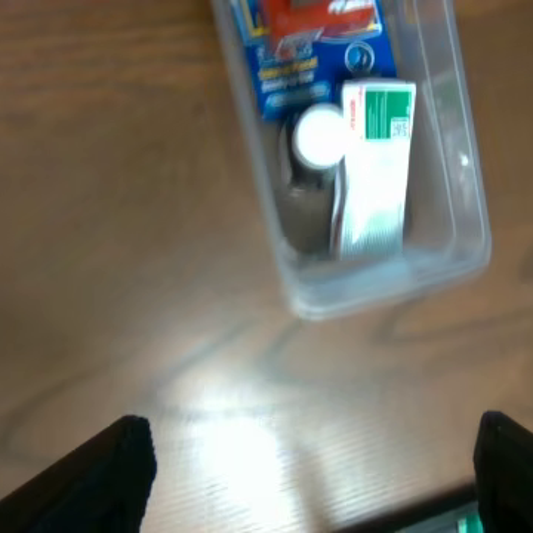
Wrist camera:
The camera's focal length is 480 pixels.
On screen, relative to the container at (330,287), is the white cap at (320,135) up or down?

up

Compared with the container at (330,287), is the blue printed package down or up in the picture?

up

Is the white cap at (320,135) too wide for a parallel gripper with a 10mm stroke? True or false?

True.

